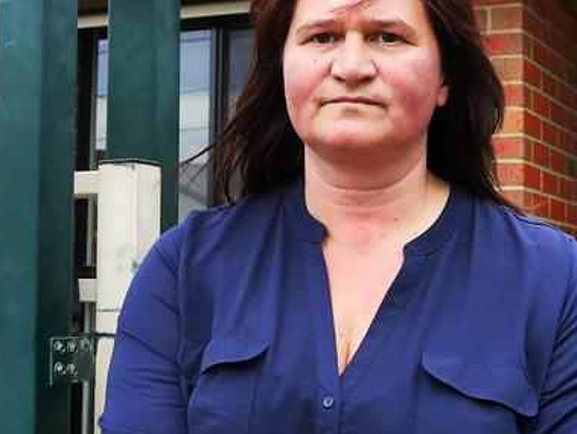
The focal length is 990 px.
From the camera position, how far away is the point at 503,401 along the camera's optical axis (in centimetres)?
132

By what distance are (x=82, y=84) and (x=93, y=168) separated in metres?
0.41

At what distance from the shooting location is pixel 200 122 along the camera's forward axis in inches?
166

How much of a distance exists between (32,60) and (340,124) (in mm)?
656

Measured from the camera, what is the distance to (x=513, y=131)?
3.50 m

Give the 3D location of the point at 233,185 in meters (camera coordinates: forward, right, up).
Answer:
(2.13, -0.12, 0.07)

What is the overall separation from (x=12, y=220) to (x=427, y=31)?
816mm

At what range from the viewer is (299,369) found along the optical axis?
1.39 m

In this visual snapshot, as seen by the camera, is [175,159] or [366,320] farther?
[175,159]

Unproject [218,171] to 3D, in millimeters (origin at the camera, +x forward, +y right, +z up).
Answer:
(1791, -125, 82)

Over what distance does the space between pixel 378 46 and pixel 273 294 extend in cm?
40

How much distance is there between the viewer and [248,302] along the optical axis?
148 cm

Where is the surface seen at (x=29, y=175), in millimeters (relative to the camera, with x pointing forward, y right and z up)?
(1792, -456, 72)

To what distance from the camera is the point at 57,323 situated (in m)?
1.81

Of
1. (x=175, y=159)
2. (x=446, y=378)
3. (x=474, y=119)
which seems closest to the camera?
(x=446, y=378)

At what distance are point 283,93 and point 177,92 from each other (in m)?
0.44

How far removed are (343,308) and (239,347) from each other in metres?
0.17

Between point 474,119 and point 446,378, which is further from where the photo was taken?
point 474,119

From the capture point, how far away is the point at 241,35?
4131 mm

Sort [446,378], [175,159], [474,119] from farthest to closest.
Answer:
[175,159], [474,119], [446,378]

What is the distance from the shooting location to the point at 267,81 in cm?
167

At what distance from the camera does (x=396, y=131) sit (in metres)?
1.44

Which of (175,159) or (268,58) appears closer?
(268,58)
